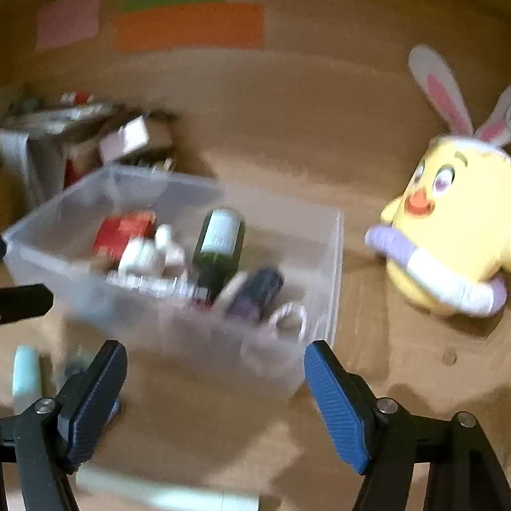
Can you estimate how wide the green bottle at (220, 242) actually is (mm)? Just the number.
39
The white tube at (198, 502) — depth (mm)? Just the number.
128
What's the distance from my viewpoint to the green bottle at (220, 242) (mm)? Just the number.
256
